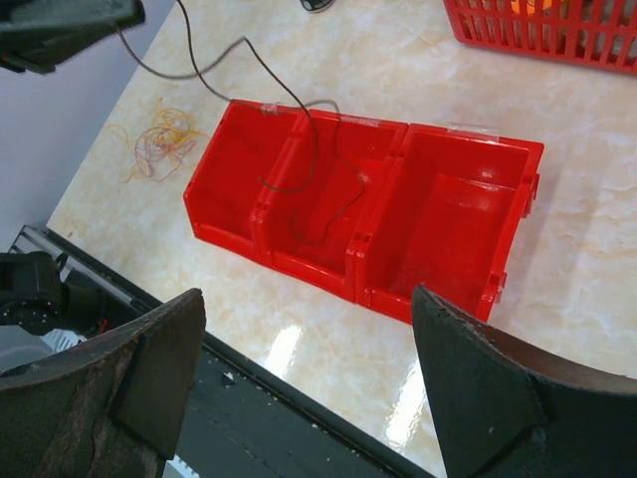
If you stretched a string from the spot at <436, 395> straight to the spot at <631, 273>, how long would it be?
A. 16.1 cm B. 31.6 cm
B.
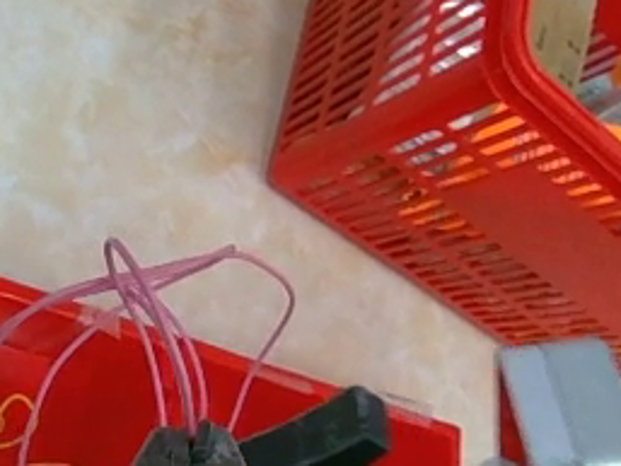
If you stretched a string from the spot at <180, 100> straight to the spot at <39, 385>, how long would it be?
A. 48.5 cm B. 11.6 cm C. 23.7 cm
C.
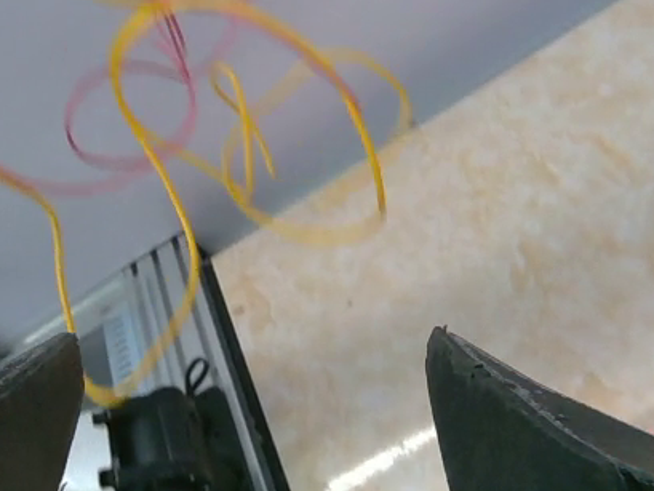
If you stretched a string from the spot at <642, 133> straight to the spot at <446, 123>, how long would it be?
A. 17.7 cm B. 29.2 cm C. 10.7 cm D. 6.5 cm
A.
